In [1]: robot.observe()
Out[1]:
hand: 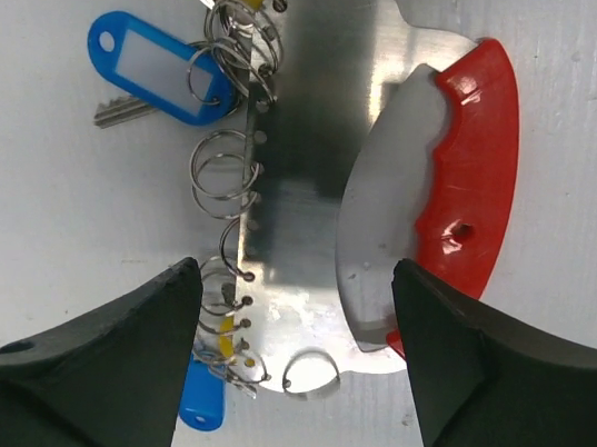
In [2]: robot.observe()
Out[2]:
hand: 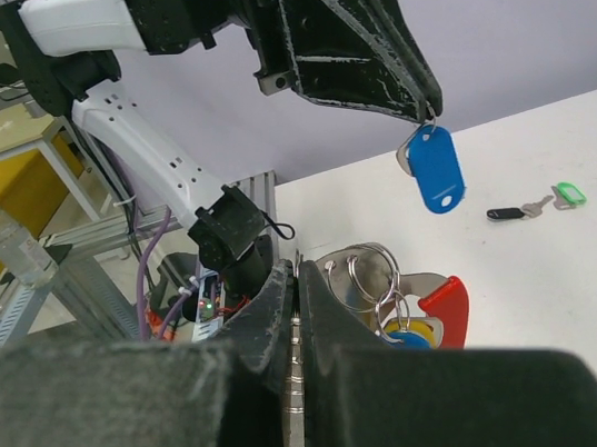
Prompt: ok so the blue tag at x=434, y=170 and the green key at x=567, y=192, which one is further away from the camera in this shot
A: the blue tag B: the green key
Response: B: the green key

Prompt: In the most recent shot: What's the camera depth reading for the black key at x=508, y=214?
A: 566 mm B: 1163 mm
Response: A: 566 mm

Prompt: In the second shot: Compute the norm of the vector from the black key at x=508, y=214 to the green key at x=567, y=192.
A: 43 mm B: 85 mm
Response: B: 85 mm

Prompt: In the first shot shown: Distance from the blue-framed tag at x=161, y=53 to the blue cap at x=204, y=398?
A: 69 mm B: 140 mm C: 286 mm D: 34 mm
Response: B: 140 mm

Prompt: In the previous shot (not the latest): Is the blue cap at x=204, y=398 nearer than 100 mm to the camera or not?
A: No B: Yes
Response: A: No

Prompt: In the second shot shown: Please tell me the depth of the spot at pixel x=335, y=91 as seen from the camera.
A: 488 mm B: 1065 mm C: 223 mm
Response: C: 223 mm

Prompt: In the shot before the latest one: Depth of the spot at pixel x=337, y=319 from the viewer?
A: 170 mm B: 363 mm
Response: A: 170 mm

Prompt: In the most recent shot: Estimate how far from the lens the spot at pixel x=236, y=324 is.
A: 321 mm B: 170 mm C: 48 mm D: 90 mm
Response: D: 90 mm

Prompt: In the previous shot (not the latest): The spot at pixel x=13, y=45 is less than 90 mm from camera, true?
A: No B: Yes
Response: A: No

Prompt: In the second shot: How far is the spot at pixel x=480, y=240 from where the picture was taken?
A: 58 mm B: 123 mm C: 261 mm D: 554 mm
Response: D: 554 mm

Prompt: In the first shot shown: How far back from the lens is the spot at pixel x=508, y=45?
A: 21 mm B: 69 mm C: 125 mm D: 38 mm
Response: C: 125 mm

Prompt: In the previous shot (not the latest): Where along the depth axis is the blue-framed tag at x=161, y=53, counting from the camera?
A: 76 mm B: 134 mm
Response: B: 134 mm

